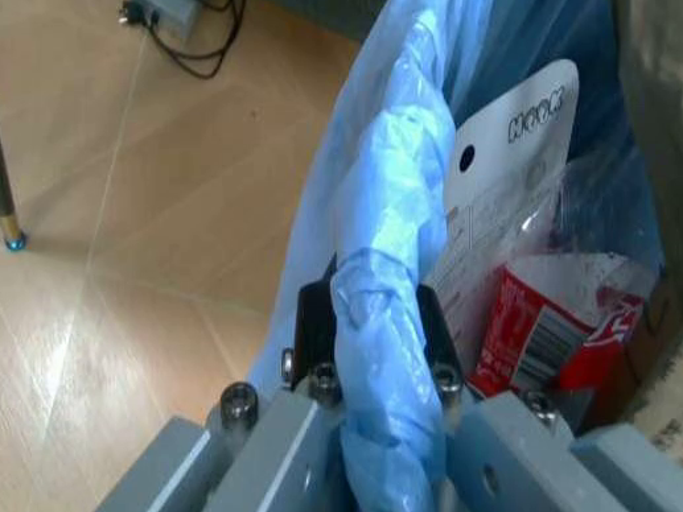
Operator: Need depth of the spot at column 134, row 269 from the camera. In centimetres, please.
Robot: It's roughly 84.5 centimetres from the lens.
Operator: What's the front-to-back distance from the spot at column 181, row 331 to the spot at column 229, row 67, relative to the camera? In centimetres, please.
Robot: Depth difference is 18.6 centimetres.
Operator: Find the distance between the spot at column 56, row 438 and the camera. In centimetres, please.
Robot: Around 73.0 centimetres.
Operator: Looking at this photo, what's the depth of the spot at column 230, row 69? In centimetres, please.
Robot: 103.3 centimetres.
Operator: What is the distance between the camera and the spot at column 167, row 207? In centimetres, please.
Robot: The camera is 89.9 centimetres from the spot at column 167, row 207.
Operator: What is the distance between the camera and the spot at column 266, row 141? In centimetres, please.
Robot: The spot at column 266, row 141 sits about 101.7 centimetres away.
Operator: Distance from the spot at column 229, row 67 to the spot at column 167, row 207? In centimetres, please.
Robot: Looks like 30.9 centimetres.
